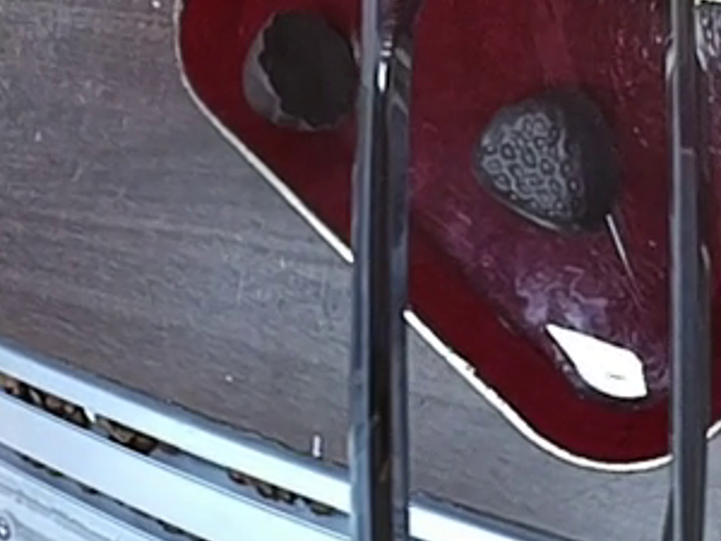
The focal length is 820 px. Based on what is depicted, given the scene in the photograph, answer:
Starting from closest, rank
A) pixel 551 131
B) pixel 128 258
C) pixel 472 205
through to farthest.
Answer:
pixel 551 131
pixel 472 205
pixel 128 258

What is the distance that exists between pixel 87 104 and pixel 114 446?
0.364 feet

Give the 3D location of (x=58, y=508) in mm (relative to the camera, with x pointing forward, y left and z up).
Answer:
(283, 115, -85)

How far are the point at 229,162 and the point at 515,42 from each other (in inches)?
3.37

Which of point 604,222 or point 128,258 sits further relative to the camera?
point 128,258

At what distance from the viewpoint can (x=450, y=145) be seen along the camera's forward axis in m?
0.192

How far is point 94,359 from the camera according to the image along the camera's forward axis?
10.26 inches

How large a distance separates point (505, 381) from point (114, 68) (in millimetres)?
150

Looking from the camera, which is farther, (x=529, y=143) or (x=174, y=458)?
(x=174, y=458)

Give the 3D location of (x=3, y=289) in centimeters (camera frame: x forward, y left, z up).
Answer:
(27.6, 12.9, -0.4)

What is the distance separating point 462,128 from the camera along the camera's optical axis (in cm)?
19.0

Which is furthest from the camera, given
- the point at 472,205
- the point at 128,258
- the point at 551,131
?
the point at 128,258

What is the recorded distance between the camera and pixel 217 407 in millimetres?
240

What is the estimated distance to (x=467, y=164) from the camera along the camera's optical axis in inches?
7.53

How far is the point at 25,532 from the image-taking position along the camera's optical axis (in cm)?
29.1

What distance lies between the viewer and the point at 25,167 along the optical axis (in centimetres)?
26.1

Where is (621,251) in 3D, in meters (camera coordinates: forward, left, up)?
(0.178, -0.059, 0.005)

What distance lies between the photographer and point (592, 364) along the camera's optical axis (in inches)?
7.29

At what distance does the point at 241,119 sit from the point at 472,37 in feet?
0.193

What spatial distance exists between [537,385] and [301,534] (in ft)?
0.309

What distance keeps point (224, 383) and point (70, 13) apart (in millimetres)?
127

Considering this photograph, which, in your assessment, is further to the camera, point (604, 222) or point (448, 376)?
point (448, 376)

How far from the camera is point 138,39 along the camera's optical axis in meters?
0.232
